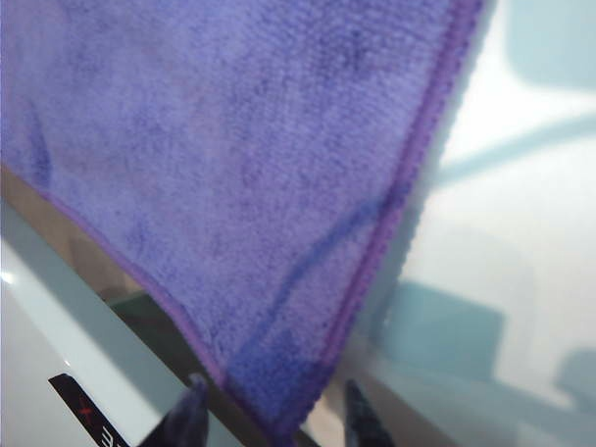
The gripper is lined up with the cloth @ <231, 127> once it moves 1.4 centimetres to the left and 4.1 centimetres up.
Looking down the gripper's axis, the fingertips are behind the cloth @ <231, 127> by 4.3 centimetres.
